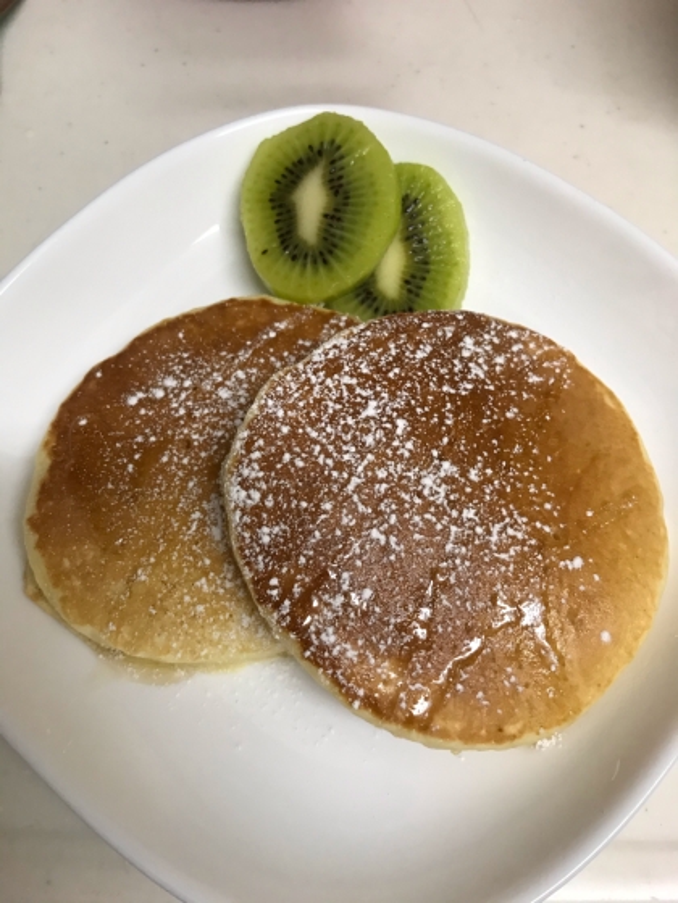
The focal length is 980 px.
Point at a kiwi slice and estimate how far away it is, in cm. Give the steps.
Location: (318, 207)
Opposite edges: (296, 300), (343, 116)
Span in pixels = √((343 - 296)² + (300 - 116)²) = 190 px
Physical span ≈ 5.1 cm
Distance = focal length × physical span / span in pixels = 980 × 5.1 / 190 = 26.3 cm
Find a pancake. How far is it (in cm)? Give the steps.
Location: (449, 528)
Opposite edges: (288, 370), (607, 682)
Span in pixels = √((607 - 288)² + (682 - 370)²) = 446 px
Physical span ≈ 10.4 cm
Distance = focal length × physical span / span in pixels = 980 × 10.4 / 446 = 22.9 cm
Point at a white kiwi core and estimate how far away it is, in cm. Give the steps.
Location: (310, 205)
Opposite edges: (309, 244), (320, 163)
Span in pixels = √((320 - 309)² + (244 - 163)²) = 82 px
Physical span ≈ 2.2 cm
Distance = focal length × physical span / span in pixels = 980 × 2.2 / 82 = 26.3 cm
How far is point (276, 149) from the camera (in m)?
0.270
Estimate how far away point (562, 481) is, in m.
0.234
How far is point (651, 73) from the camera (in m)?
0.329
